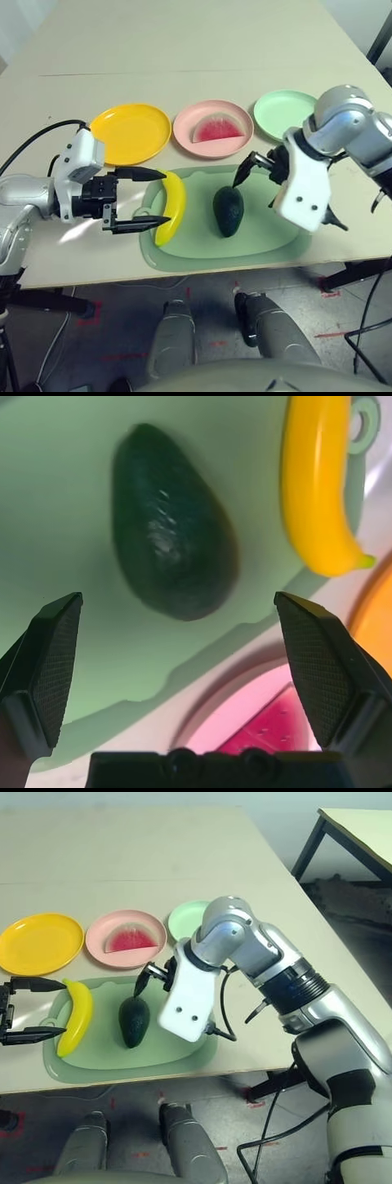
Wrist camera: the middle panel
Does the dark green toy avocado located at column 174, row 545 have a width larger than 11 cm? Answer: No
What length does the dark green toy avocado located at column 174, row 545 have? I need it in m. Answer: 0.095 m
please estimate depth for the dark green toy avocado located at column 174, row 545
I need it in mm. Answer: 152 mm
